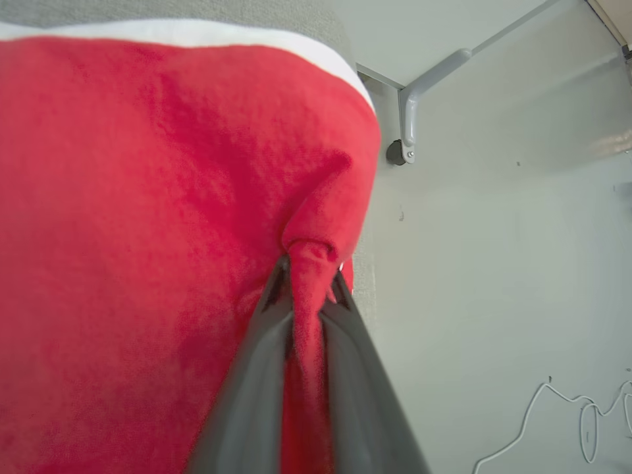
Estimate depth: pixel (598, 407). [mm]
It's roughly 1335 millimetres from the lens.

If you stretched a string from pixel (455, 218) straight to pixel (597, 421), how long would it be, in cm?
Somewhere around 110.4 centimetres.

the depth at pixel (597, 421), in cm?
It's roughly 131.2 centimetres from the lens.

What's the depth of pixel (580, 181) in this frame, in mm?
Estimated at 1628 millimetres.

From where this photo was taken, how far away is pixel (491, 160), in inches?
Pixel (491, 160) sits about 44.7 inches away.

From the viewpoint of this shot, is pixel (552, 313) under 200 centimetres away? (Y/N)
Y

